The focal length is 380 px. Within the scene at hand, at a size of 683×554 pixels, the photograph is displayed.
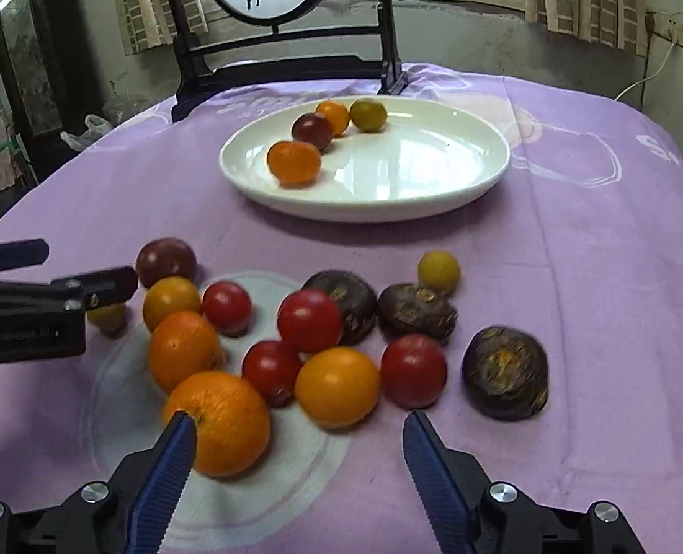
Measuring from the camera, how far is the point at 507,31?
2.785 feet

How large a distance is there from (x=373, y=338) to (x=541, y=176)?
0.786ft

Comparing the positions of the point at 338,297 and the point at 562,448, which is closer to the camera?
the point at 562,448

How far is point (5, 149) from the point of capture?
1225 millimetres

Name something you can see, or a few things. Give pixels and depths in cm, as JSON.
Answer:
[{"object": "yellow-orange fruit", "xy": [337, 386], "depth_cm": 14.9}, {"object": "dark brown fruit", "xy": [505, 372], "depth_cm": 15.5}, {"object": "large orange", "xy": [221, 421], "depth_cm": 13.0}, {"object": "red tomato", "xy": [414, 369], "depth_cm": 15.5}, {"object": "plate", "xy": [423, 170], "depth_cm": 32.5}]

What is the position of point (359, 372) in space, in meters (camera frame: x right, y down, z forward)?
(0.008, 0.039, 0.153)

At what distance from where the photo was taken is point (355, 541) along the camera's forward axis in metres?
0.12

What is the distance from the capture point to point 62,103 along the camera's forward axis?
1.17 meters

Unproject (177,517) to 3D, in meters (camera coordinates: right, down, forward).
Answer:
(-0.070, 0.104, 0.132)

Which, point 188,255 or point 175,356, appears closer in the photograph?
point 175,356

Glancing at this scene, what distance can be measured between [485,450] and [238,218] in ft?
0.80

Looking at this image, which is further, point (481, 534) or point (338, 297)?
point (338, 297)

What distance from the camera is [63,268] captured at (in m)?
0.28

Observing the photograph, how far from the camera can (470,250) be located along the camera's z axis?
0.816 ft

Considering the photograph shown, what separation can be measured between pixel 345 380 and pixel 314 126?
10.51 inches

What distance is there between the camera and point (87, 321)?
0.23m

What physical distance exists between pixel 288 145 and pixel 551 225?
8.46 inches

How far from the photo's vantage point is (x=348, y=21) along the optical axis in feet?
3.21
